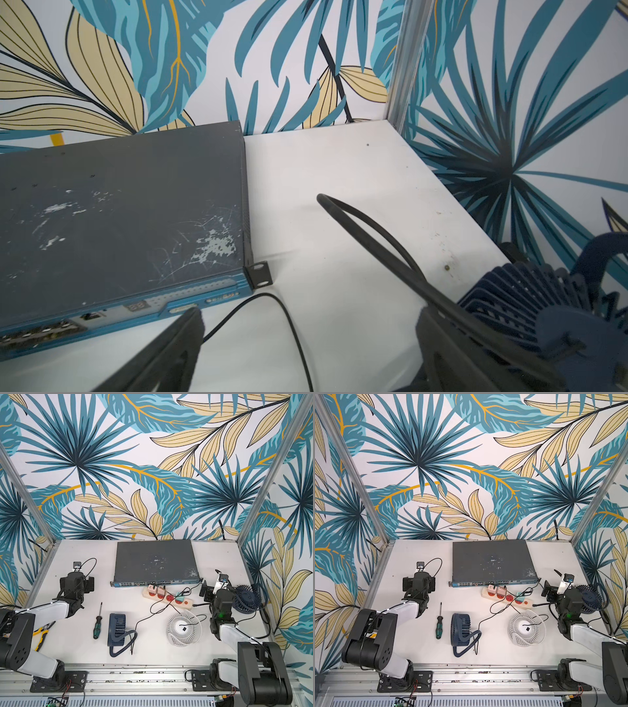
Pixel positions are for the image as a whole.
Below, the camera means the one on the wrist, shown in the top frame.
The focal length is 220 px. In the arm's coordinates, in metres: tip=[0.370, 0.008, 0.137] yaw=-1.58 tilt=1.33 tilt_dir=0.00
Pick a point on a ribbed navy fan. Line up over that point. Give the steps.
Ribbed navy fan: at (525, 305)
Going straight down, the gripper lands at: (315, 388)
Error right in the image ~ 0.147 m
Error up in the image ~ 0.029 m
Image right, in the arm's axes = (cos(yaw), sin(yaw)) = (cos(-1.58), sin(-1.58)) = (-0.009, -1.000)
Image up, in the arm's axes = (-sin(yaw), cos(yaw)) = (1.000, -0.009)
Move = error right * image right + error up * image up = 0.147 * (-0.009, -1.000) + 0.029 * (1.000, -0.009) = (0.028, -0.147) m
Goal = tip + move = (0.370, 0.008) + (0.028, -0.147) = (0.398, -0.139) m
Distance to move = sqrt(0.028**2 + (-0.147)**2) = 0.150 m
Lined up to begin with (within 0.02 m)? 0.150 >= 0.02, so no
